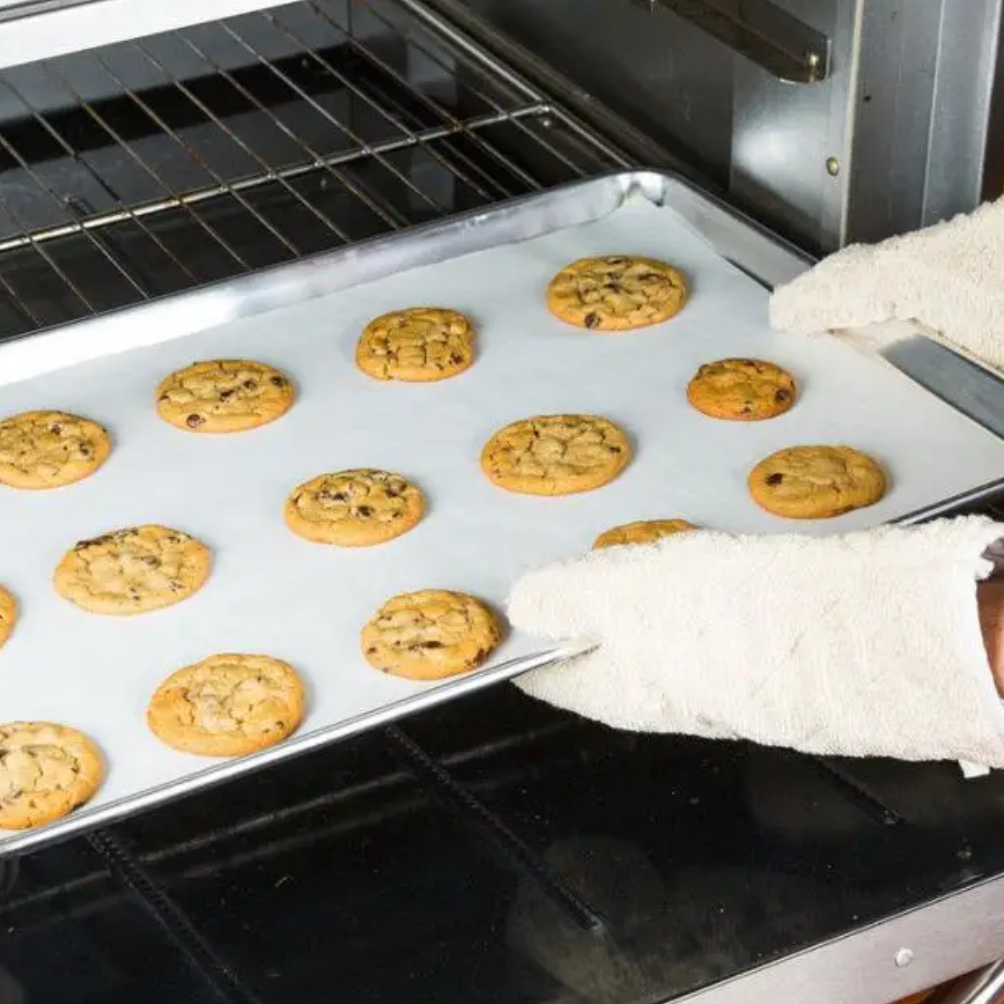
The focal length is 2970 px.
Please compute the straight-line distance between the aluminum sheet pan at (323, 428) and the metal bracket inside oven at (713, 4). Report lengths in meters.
0.31
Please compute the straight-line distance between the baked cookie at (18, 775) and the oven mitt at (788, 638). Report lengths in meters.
0.34
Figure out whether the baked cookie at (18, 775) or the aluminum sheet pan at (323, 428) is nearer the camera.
baked cookie
